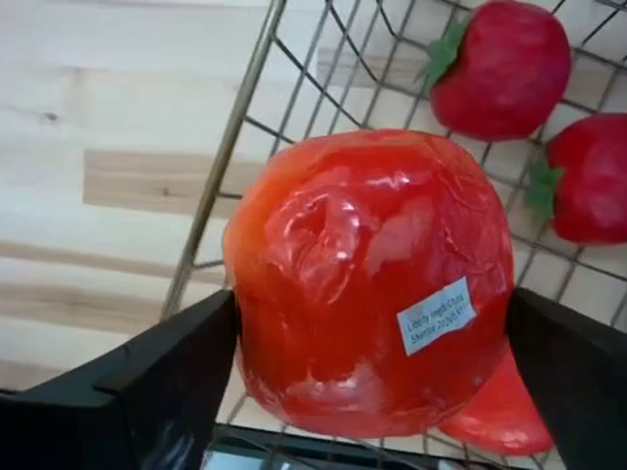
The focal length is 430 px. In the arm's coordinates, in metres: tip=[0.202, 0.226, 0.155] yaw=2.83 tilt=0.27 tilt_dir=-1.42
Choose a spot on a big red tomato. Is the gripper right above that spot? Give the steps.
Big red tomato: at (367, 281)
Where the gripper would land: (374, 309)
Gap right in the picture ≈ -0.001 m
Gap up in the picture ≈ 0.012 m
Picture right, in the arm's axes = (cos(yaw), sin(yaw)) = (cos(2.83), sin(2.83)) = (-0.952, 0.307)
Picture up, in the arm's axes = (-sin(yaw), cos(yaw)) = (-0.307, -0.952)
Move = gap right * picture right + gap up * picture up = -0.001 * (-0.952, 0.307) + 0.012 * (-0.307, -0.952) = (-0.003, -0.012) m
Goal = tip + move = (0.202, 0.226) + (-0.003, -0.012) = (0.199, 0.214) m
Distance to move = sqrt((-0.003)^2 + (-0.012)^2) = 0.012 m
Lined up (within 0.02 m)? 0.012 < 0.02, so yes
